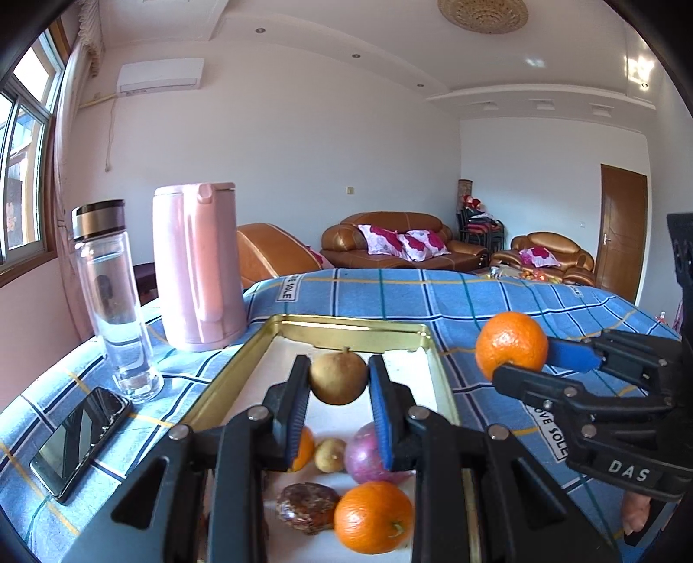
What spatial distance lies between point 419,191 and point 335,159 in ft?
4.93

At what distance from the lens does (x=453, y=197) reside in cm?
405.6

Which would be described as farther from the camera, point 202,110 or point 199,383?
point 202,110

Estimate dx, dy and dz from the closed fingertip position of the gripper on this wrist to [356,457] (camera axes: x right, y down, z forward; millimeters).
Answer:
(11, 67, 14)

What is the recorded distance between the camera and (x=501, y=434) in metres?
0.06

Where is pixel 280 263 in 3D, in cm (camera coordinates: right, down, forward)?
(-27.7, -15.7, 123.5)

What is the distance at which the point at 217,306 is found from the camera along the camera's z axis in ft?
0.91

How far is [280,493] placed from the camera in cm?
12.9

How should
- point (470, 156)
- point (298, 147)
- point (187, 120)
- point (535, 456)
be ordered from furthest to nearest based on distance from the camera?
1. point (470, 156)
2. point (298, 147)
3. point (187, 120)
4. point (535, 456)

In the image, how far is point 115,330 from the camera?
0.641 ft

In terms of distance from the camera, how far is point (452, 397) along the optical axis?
0.601 feet

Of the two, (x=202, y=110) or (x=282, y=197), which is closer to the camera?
(x=202, y=110)

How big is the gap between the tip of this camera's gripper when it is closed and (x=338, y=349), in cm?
20.8

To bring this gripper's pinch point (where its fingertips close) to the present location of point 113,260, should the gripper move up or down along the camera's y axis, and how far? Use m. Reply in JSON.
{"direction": "up", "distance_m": 0.069}

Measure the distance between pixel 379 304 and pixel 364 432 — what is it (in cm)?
28.1

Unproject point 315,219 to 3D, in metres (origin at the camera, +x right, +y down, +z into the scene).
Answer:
(-0.251, -0.817, 2.730)

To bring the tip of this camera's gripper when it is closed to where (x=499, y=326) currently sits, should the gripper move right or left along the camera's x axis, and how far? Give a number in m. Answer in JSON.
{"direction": "right", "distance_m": 0.091}

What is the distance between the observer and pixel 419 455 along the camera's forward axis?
6.4 centimetres

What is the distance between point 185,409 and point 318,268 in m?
1.11

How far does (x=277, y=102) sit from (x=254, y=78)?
37.8cm

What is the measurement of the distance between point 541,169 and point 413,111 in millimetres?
2201

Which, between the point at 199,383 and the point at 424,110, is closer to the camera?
the point at 199,383

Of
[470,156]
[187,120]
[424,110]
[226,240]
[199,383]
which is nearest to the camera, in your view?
[199,383]

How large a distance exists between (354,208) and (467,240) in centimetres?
198.8

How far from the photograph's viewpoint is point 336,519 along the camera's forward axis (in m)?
0.10

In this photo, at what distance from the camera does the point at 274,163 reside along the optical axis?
7.523 feet

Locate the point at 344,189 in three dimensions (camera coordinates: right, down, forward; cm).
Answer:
(6.6, -120.8, 282.9)
